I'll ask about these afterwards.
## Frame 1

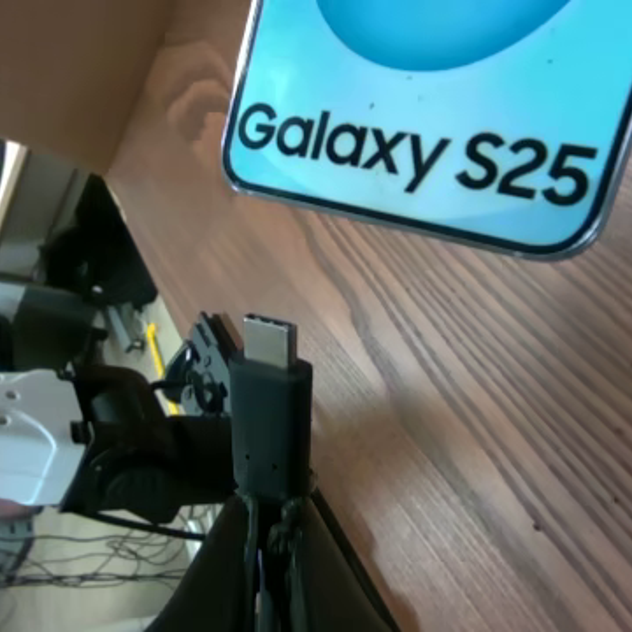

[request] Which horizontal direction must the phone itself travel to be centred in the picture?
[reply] left
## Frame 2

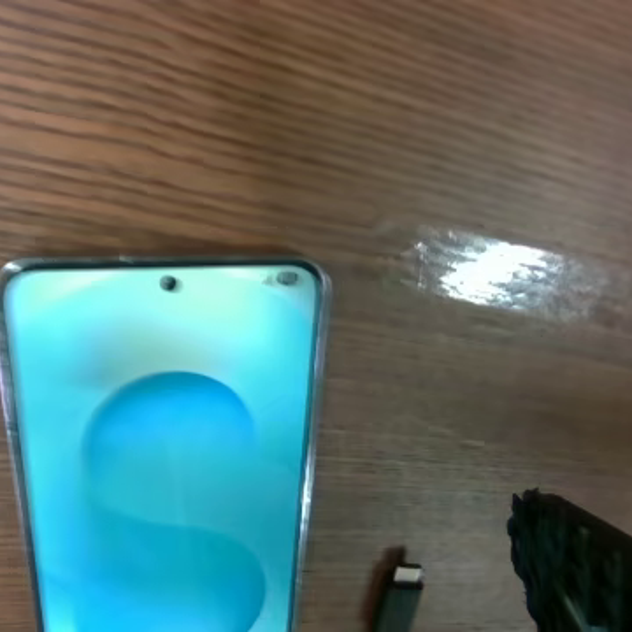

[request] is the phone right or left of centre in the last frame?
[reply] left
